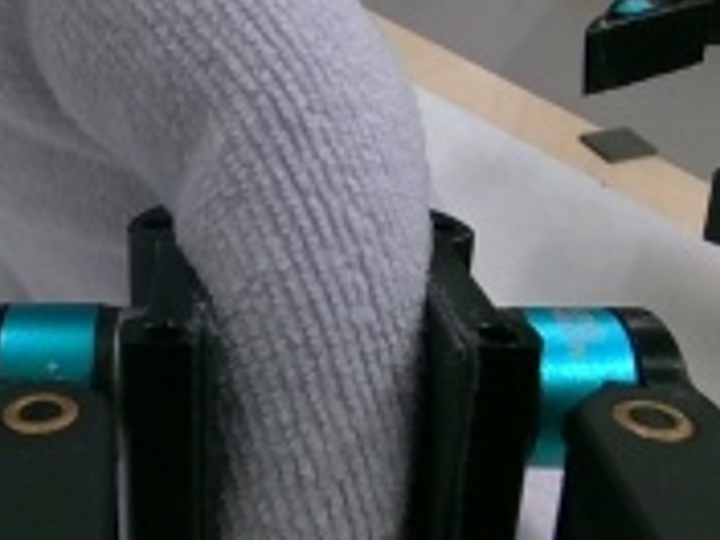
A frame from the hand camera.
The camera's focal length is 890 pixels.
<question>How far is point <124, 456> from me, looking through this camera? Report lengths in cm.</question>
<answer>around 7.6 cm</answer>
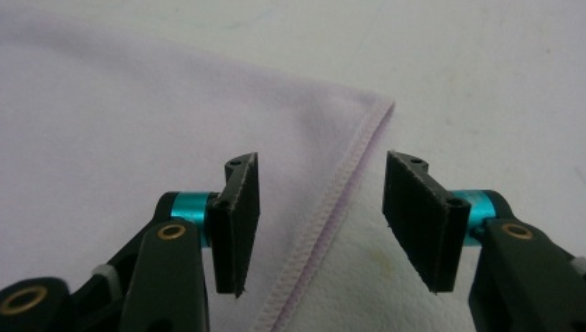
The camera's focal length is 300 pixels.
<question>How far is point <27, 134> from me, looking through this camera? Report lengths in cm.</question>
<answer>around 17.3 cm</answer>
